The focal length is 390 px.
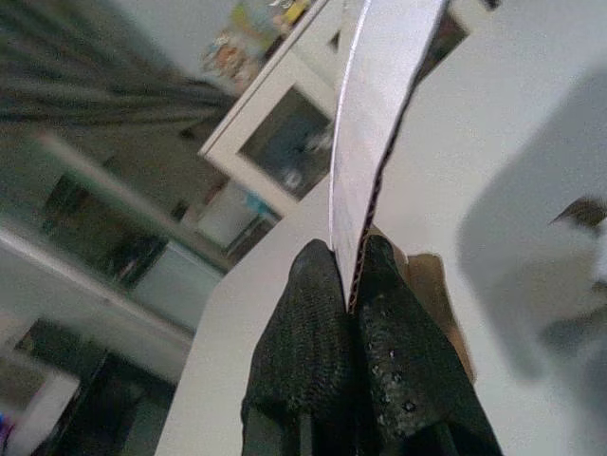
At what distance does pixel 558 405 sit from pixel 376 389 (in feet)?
0.525

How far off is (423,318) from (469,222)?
247 mm

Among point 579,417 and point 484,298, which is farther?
point 484,298

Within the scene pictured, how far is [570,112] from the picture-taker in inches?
10.97

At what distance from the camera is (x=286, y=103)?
2.981 ft

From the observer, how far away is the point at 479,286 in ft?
0.789

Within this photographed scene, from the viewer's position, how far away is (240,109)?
35.19 inches

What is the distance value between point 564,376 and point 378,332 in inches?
6.43

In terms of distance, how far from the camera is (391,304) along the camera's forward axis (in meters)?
0.065

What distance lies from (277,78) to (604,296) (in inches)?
31.89

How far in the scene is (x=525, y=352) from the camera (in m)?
0.193

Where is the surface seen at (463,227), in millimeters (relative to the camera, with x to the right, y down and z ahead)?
(120, -3, 289)

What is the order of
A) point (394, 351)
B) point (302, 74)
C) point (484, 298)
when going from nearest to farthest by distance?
point (394, 351) < point (484, 298) < point (302, 74)

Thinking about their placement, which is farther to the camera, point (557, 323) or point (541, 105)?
point (541, 105)

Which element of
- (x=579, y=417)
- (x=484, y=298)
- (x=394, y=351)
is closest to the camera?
(x=394, y=351)

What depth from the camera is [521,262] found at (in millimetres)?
227

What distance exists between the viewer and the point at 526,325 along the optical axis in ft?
0.659

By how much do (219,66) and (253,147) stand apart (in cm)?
47.6

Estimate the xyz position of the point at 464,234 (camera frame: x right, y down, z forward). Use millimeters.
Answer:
(118, 2, 283)

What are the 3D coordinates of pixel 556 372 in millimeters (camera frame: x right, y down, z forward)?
(117, 66, 177)

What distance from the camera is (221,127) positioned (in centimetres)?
91.6

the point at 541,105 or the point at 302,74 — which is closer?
the point at 541,105
